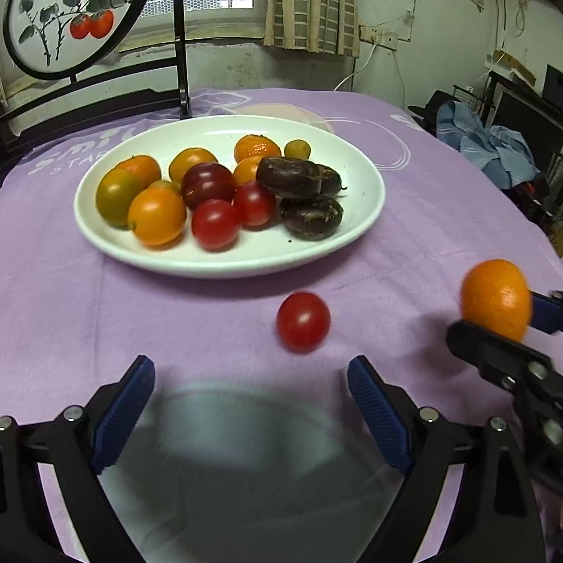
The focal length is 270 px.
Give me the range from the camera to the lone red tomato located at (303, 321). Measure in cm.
around 12.8 centimeters

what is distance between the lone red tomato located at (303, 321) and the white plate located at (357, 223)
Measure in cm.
around 7.6 centimeters

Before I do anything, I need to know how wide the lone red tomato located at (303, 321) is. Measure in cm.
around 2.8 centimeters

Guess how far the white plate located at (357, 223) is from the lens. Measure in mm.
around 159 millimeters

